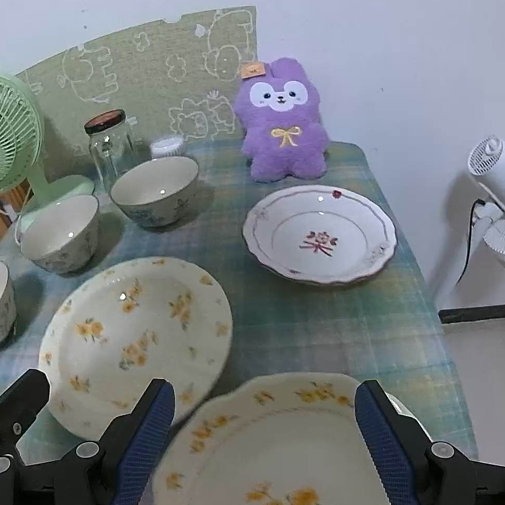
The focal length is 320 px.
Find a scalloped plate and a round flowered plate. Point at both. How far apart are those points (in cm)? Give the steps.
Scalloped plate: pixel (319, 234), depth ≈ 38.7 cm
Round flowered plate: pixel (145, 319), depth ≈ 32.3 cm
Offset across the image ≈ 21.7 cm
Depth offset = 38.7 − 32.3 = 6.4 cm
Distance = √(offset across the image² + depth offset²) = √(21.7² + 6.4²) = 22.6 cm
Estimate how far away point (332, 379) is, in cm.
23.8
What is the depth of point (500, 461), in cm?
76.6
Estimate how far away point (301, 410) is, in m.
0.24
